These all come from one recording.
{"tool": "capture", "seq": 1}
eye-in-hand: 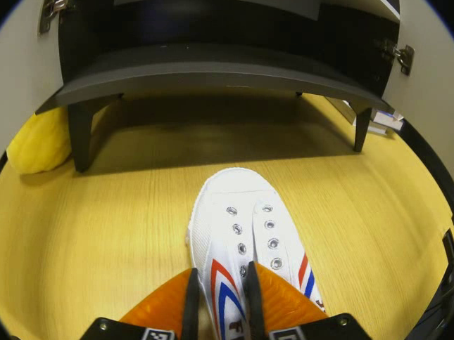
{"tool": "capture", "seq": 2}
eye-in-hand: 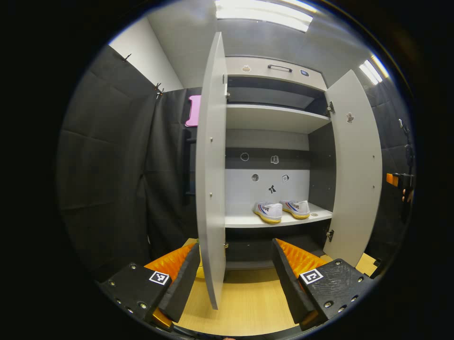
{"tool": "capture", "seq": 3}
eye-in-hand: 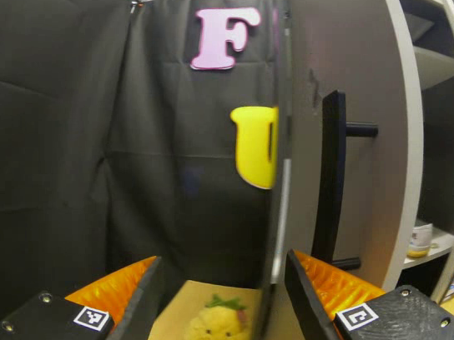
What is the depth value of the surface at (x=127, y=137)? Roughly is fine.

1133 millimeters.

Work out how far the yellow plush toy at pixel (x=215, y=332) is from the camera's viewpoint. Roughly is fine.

About 528 millimeters from the camera.

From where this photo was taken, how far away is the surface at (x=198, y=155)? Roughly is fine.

About 1080 millimeters.

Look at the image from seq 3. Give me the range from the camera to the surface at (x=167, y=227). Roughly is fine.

Maybe 1113 millimeters.

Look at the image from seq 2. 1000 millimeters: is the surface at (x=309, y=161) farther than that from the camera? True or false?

False

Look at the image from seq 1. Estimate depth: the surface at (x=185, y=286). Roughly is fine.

Looks like 110 millimeters.

